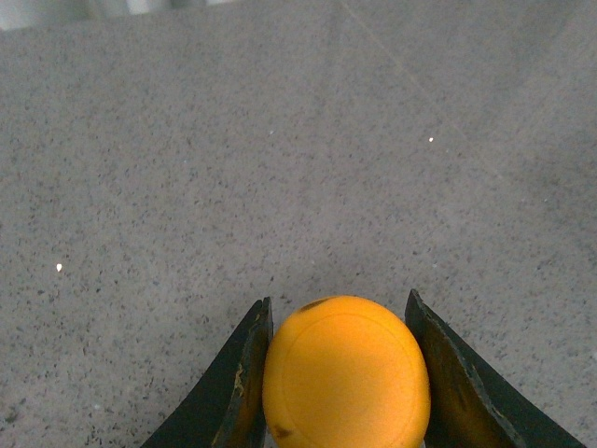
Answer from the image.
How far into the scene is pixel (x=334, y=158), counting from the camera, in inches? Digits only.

11.5

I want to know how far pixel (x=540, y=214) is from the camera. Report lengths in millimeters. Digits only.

281

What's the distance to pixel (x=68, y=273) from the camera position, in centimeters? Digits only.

21.8

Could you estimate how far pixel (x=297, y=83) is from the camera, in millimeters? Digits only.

341

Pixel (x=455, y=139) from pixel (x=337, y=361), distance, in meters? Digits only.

0.292

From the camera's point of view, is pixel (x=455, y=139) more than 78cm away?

No.

